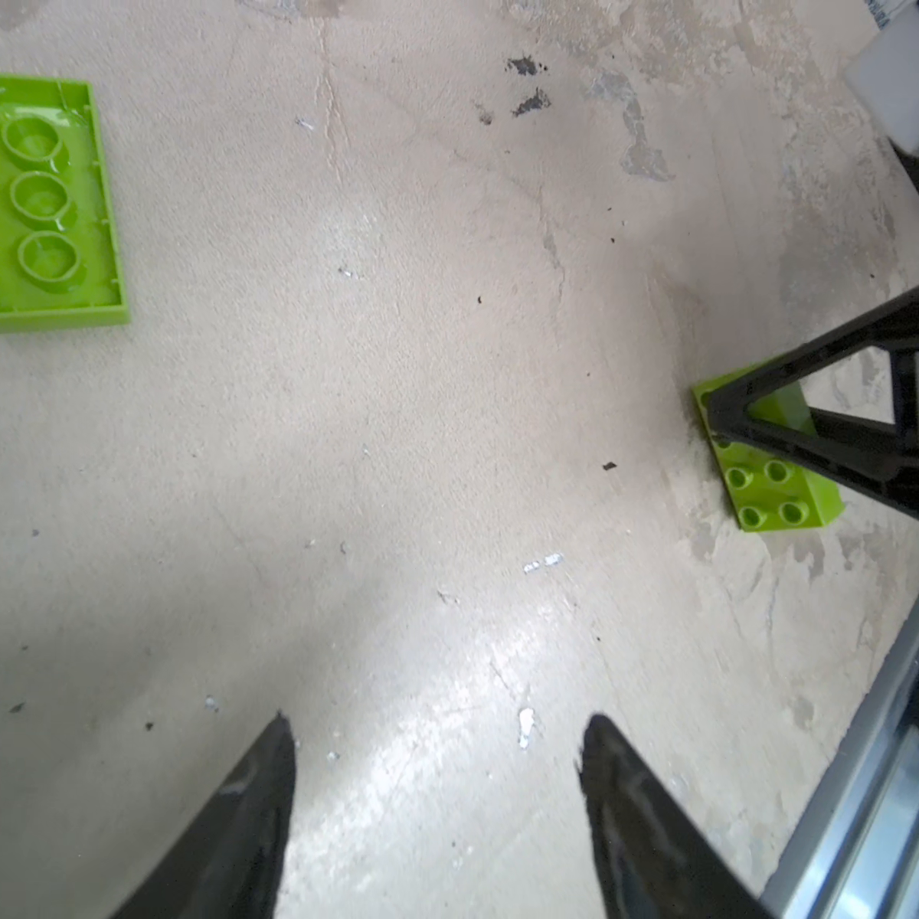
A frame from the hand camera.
Measured against the claw, the lime green lego at (31,155) lies left.
To be level with the lime green lego at (31,155), the gripper must still advance 95 millimetres.
In the gripper's frame, the lime green lego at (31,155) sits relative to its pointing line, up or down, at 90 millimetres up.
